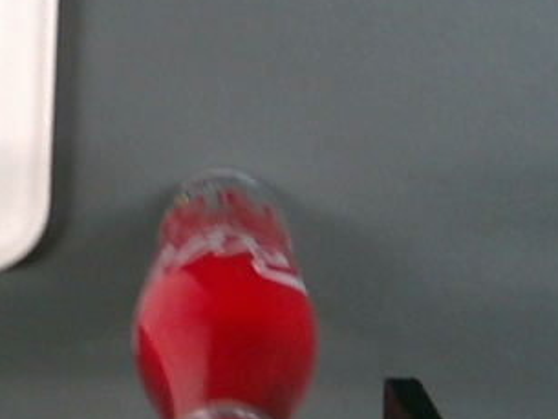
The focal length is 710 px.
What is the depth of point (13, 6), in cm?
27.8
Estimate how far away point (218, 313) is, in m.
0.169
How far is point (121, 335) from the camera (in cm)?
30.4
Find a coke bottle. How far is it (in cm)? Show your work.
Position in the image: (225, 328)
Edges: (143, 379), (310, 379)
Size in pixels = 310 - 143 = 167 px
Real size ≈ 4.0 cm
Depth = focal length × real size / size in pixels = 710 × 4.0 / 167 = 17.0 cm
